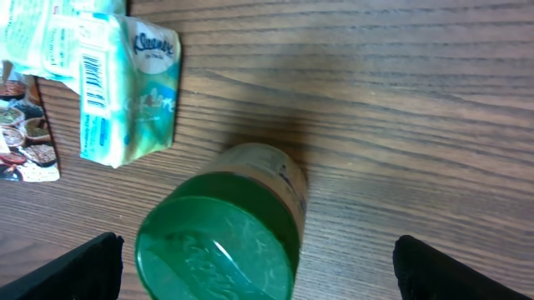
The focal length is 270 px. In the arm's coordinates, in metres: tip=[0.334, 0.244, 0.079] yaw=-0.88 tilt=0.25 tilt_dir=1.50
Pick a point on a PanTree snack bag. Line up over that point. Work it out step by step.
PanTree snack bag: at (28, 158)
Where the gripper would land: (264, 244)
Error right in the image ≈ -0.193 m
Error up in the image ≈ -0.001 m
Image right, in the arm's axes = (cos(yaw), sin(yaw)) = (cos(-0.88), sin(-0.88)) = (0.637, -0.771)
Image up, in the arm's axes = (-sin(yaw), cos(yaw)) = (0.771, 0.637)
Move = error right × image right + error up × image up = -0.193 × (0.637, -0.771) + (-0.001) × (0.771, 0.637) = (-0.124, 0.148) m
New position = tip + move = (0.334, 0.244) + (-0.124, 0.148) = (0.210, 0.392) m
Distance to move = √((-0.124)² + 0.148²) = 0.193 m
Lined up already (within 0.02 m)? 0.193 ≥ 0.02, so no
